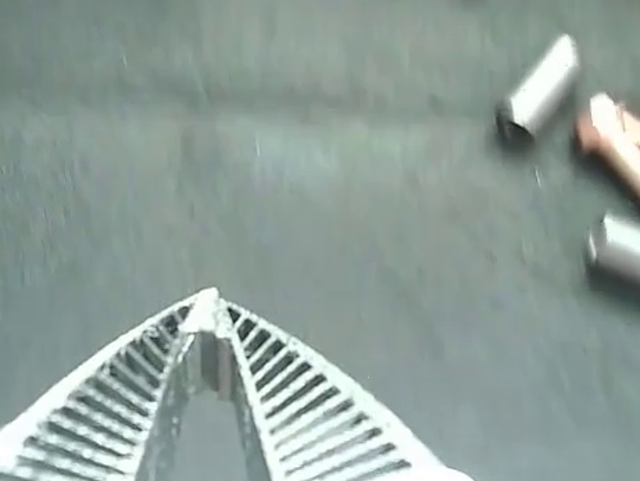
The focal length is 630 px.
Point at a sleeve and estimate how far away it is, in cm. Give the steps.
Position in the image: (542, 88)
Opposite edges: (501, 138), (577, 50)
Size in pixels = sqrt((577 - 501)^2 + (138 - 50)^2) = 116 px
True size: about 4.5 cm
Depth = focal length * true size / size in pixels = 630 * 4.5 / 116 = 24.4 cm
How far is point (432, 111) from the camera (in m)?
0.247
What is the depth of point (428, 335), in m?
0.230
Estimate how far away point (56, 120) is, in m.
0.263
